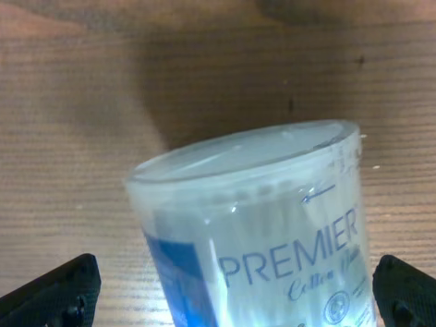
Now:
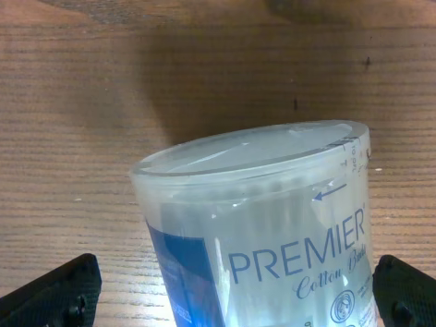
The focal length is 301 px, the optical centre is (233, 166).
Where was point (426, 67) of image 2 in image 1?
[420, 63]
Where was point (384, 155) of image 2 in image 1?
[382, 153]
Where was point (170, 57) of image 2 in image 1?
[164, 64]
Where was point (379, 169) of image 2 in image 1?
[377, 167]
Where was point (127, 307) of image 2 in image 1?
[130, 312]
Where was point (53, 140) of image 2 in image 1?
[52, 150]
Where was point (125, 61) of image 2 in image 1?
[120, 69]
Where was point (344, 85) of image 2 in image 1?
[338, 84]
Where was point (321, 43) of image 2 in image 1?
[314, 44]
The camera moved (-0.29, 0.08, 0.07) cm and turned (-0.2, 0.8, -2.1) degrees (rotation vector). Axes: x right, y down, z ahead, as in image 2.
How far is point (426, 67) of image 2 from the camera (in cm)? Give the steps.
In image 1: (420, 63)
Lens distortion: small
Corrected for the turn = (420, 63) rotated by (0.2, -0.8, 2.1) degrees = (418, 70)
Parallax in x = 418 - 426 = -8 px, too small to triangulate
Estimated depth ≈ 14.0 cm
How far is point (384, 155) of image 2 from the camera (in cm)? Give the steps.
In image 1: (382, 153)
Lens distortion: small
Corrected for the turn = (382, 153) rotated by (0.2, -0.8, 2.1) degrees = (377, 157)
Parallax in x = 377 - 384 = -7 px, too small to triangulate
Estimated depth ≈ 14.8 cm
